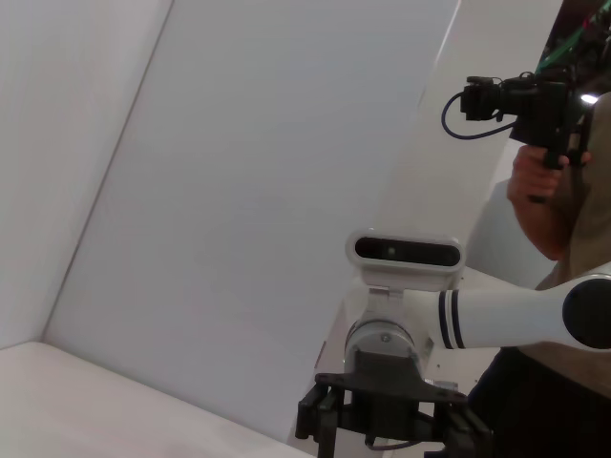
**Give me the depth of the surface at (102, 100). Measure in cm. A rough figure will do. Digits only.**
77

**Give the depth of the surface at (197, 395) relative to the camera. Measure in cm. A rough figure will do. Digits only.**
84

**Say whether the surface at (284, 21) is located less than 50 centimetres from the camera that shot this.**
No

